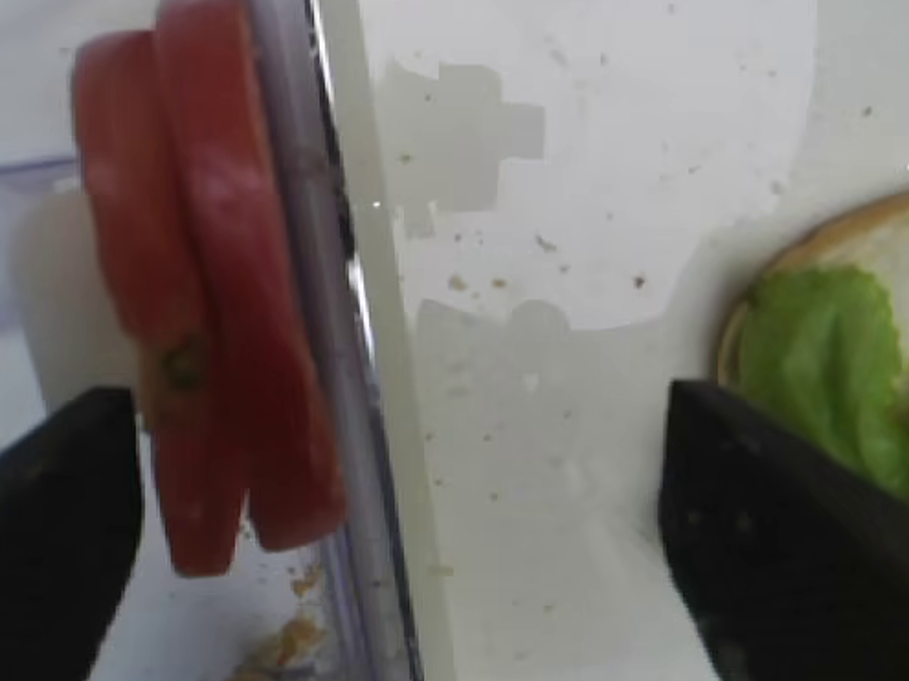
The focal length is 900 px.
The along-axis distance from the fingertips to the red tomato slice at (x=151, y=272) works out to 0.020 metres.
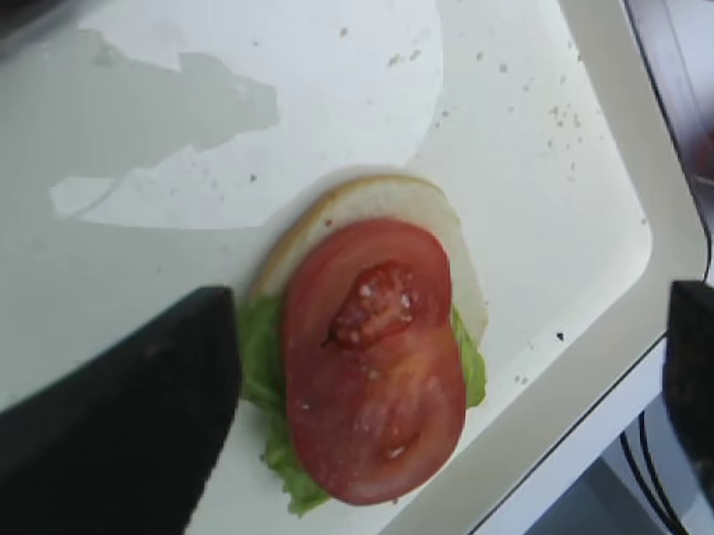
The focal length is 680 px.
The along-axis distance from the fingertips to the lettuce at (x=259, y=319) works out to 0.076 metres.
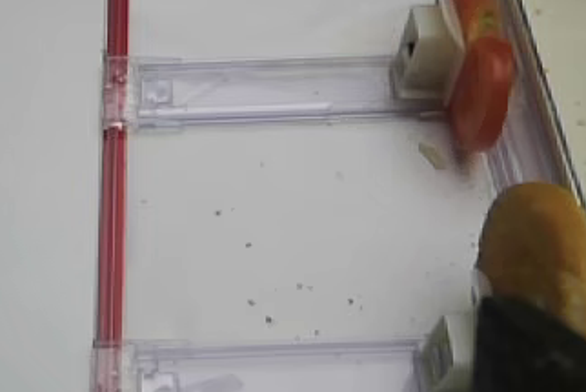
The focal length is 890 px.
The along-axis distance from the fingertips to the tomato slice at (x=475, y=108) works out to 0.227 metres.
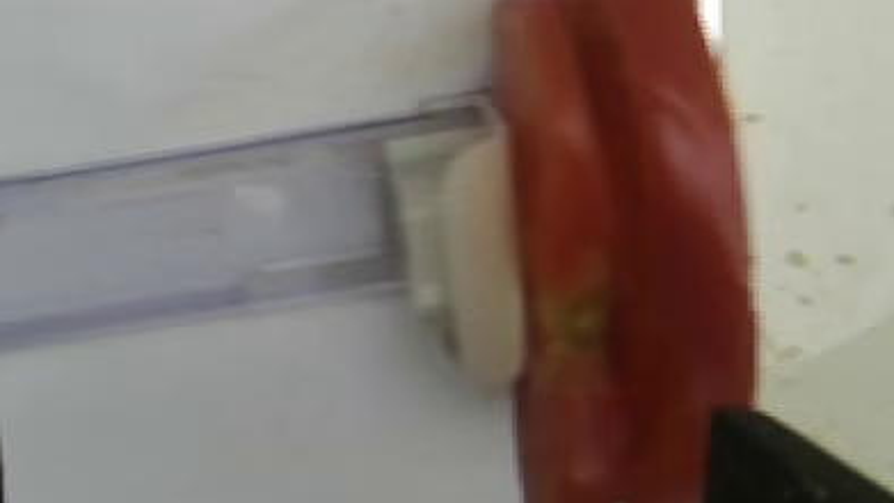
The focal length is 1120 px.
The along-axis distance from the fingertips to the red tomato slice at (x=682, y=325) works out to 0.043 metres.
